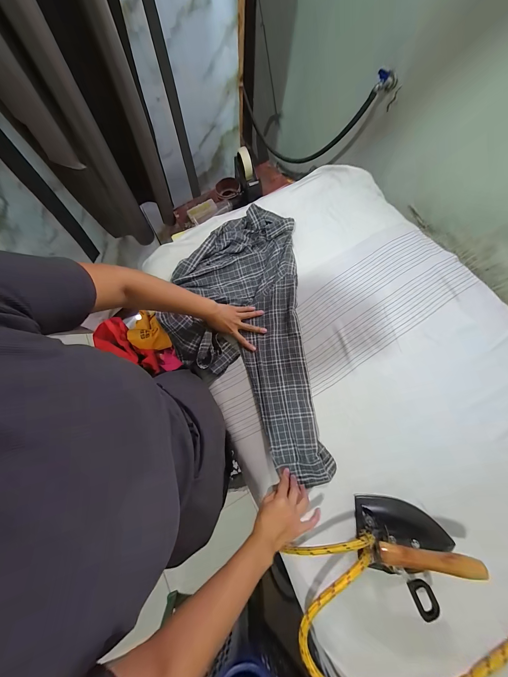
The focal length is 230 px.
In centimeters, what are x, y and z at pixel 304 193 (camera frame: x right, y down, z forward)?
(16.4, -48.8, 75.6)

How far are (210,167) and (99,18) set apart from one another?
1.954 feet

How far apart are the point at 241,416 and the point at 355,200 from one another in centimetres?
74.7

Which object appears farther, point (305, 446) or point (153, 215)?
point (153, 215)

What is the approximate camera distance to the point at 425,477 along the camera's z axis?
1.989ft

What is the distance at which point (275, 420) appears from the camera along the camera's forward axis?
0.587 meters

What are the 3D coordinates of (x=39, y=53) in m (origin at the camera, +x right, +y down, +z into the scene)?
(-0.384, -0.511, 0.386)

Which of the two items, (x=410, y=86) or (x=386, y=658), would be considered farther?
(x=410, y=86)

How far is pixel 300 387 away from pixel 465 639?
523 mm

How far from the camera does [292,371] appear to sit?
0.611m

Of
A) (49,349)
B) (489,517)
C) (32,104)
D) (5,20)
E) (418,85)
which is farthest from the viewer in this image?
(418,85)

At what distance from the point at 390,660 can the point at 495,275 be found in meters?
0.951

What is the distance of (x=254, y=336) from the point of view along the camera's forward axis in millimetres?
644

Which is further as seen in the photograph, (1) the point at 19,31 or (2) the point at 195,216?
(2) the point at 195,216

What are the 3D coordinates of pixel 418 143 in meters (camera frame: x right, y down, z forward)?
(0.814, -0.974, 1.142)

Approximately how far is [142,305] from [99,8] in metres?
0.490

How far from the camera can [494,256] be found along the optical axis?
0.677m

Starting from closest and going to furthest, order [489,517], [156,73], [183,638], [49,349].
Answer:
[49,349] < [183,638] < [489,517] < [156,73]

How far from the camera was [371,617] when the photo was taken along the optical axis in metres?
0.470

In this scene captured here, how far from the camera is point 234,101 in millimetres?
763

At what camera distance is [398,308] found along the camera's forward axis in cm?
62.8

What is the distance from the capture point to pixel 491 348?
585 mm

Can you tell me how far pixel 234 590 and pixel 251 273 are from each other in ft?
2.234
